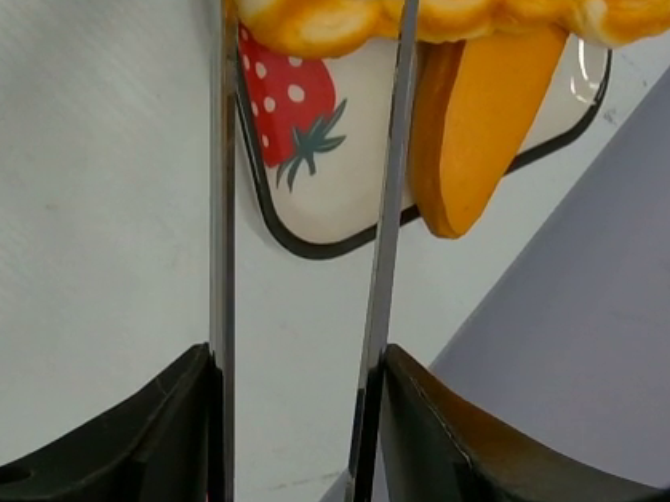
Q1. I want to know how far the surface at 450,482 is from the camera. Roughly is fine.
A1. The camera is 8 centimetres from the surface at 450,482.

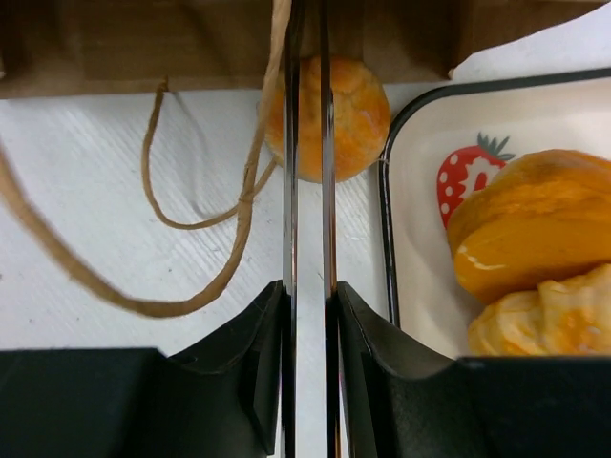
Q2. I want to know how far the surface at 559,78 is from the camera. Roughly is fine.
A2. The camera is 21 centimetres from the surface at 559,78.

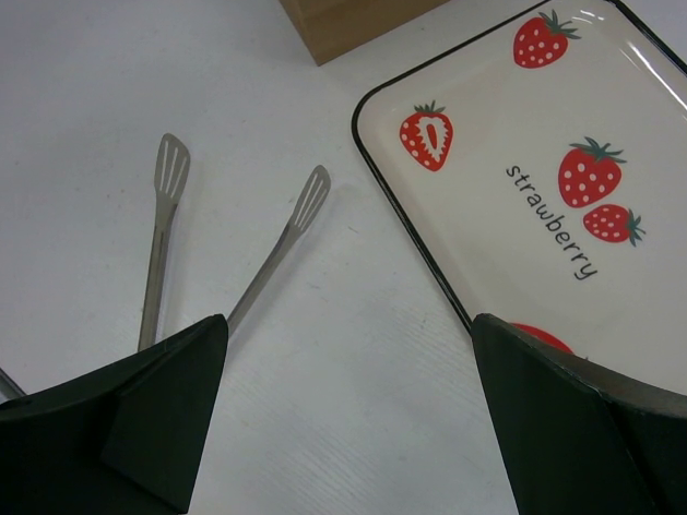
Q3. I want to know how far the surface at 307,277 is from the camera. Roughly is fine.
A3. The camera is 36 centimetres from the surface at 307,277.

